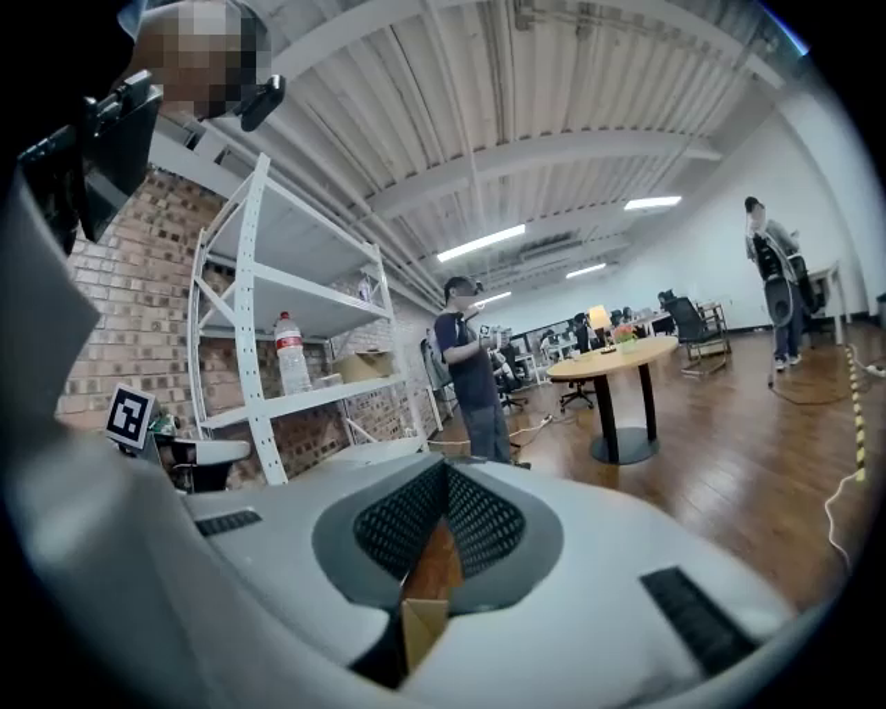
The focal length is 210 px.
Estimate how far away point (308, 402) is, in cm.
57.7
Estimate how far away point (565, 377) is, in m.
1.20
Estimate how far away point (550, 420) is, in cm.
230.8
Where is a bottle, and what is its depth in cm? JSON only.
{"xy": [291, 353], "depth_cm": 66.1}
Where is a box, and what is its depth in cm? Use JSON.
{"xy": [362, 366], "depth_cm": 95.1}
